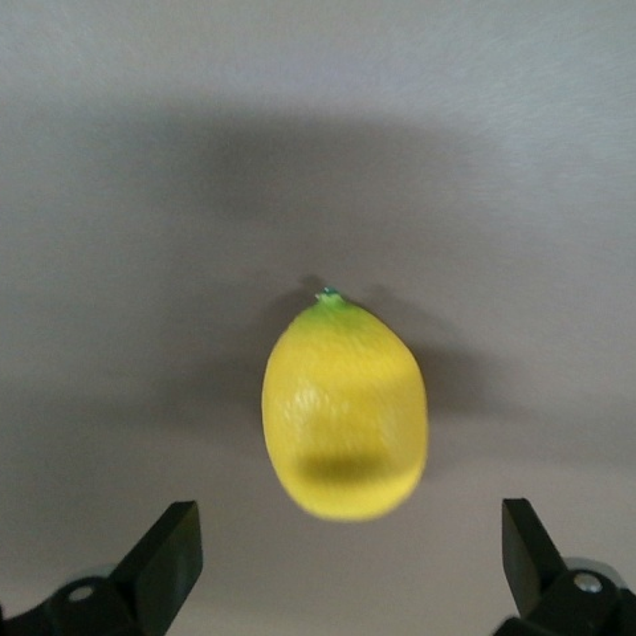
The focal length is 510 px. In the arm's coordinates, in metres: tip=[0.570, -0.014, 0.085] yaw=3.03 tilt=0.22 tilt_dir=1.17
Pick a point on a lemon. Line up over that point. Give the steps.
Lemon: pixel (343, 387)
Where the gripper would land: (363, 445)
Error right in the picture ≈ -0.007 m
Error up in the picture ≈ 0.021 m
Picture right, in the arm's axes = (cos(yaw), sin(yaw)) = (cos(3.03), sin(3.03)) = (-0.994, 0.111)
Picture up, in the arm's axes = (-sin(yaw), cos(yaw)) = (-0.111, -0.994)
Move = error right × picture right + error up × picture up = -0.007 × (-0.994, 0.111) + 0.021 × (-0.111, -0.994) = (0.005, -0.022) m
Goal = tip + move = (0.570, -0.014) + (0.005, -0.022) = (0.575, -0.036) m
Distance to move = √(0.005² + (-0.022)²) = 0.023 m
Lined up already (within 0.02 m)? 0.023 ≥ 0.02, so no
